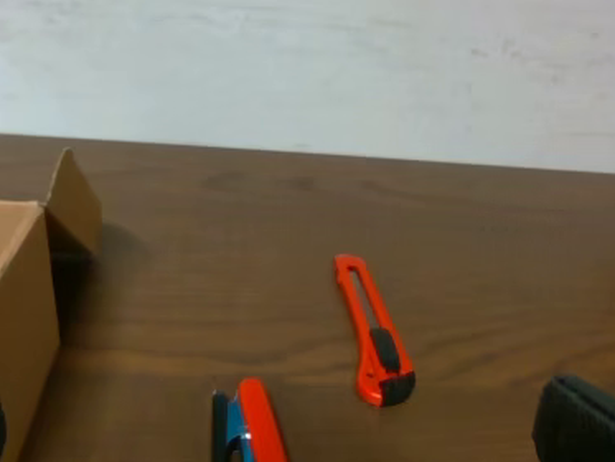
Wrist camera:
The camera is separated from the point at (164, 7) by 0.51 metres.
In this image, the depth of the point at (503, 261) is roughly 0.48 metres.
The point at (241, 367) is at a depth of 0.33 metres.
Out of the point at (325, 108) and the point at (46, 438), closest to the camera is the point at (46, 438).
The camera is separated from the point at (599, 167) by 0.70 metres.
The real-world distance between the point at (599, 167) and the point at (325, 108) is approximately 0.36 metres.
